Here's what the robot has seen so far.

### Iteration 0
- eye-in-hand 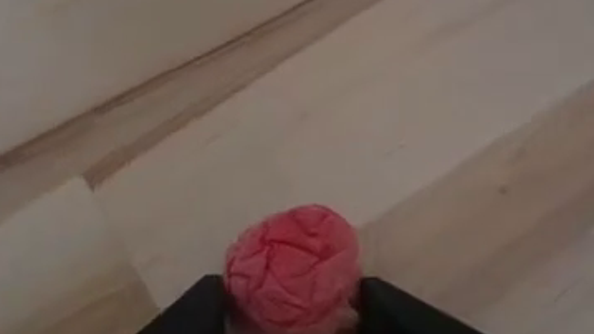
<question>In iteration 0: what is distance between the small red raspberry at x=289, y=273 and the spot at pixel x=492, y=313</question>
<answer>approximately 4.2 cm</answer>

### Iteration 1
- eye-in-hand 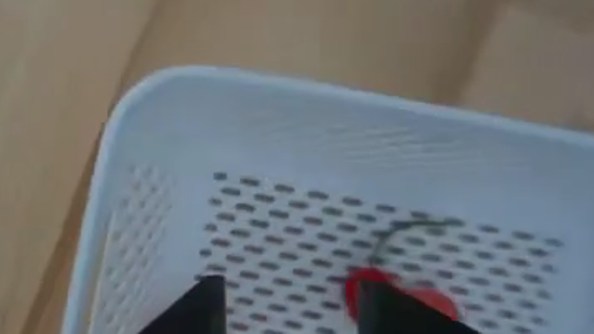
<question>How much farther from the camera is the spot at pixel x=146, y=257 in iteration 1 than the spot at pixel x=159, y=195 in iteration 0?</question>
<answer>8.4 cm</answer>

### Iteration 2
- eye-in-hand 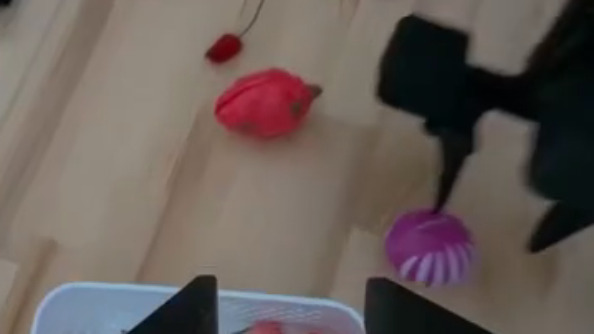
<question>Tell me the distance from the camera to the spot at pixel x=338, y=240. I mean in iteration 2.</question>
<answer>approximately 38.9 cm</answer>

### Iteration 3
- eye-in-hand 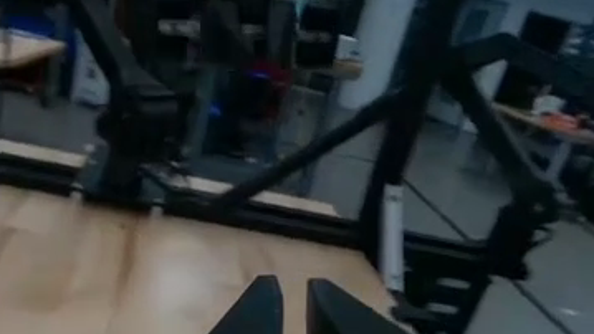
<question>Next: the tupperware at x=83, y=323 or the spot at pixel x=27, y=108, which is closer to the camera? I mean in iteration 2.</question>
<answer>the tupperware at x=83, y=323</answer>
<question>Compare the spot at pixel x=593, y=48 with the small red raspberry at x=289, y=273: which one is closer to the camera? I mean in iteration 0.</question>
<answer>the small red raspberry at x=289, y=273</answer>
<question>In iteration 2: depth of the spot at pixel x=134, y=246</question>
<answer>approximately 39.2 cm</answer>
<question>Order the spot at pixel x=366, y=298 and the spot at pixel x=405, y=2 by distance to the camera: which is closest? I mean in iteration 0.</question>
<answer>the spot at pixel x=366, y=298</answer>
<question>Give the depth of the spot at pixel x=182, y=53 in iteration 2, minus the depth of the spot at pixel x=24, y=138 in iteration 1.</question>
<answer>22.2 cm</answer>
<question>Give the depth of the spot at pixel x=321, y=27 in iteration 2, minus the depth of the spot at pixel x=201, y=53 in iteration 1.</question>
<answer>21.8 cm</answer>
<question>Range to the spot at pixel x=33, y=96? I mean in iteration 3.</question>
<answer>approximately 410.3 cm</answer>
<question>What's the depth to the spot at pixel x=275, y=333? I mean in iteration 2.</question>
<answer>approximately 33.3 cm</answer>
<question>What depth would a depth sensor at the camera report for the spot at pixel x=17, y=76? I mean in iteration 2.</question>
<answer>approximately 44.9 cm</answer>
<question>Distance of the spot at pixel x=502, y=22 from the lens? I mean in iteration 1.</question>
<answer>approximately 24.3 cm</answer>
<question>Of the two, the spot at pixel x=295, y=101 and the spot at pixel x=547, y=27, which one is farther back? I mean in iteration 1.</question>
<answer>the spot at pixel x=547, y=27</answer>
